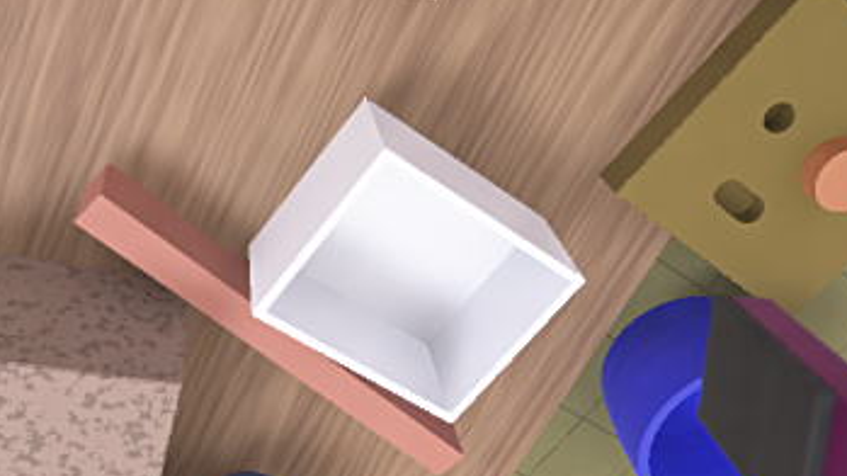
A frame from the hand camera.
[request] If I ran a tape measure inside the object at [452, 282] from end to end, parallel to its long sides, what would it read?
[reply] 3 inches
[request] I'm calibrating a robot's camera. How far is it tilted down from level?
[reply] 58°
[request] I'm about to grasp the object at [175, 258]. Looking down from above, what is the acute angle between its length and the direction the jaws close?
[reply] 42°
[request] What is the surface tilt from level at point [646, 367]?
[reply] 87°
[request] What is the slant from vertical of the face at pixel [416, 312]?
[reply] 90°
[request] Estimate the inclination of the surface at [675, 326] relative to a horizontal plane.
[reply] 84°
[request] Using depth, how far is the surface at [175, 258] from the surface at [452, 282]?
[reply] 4 inches
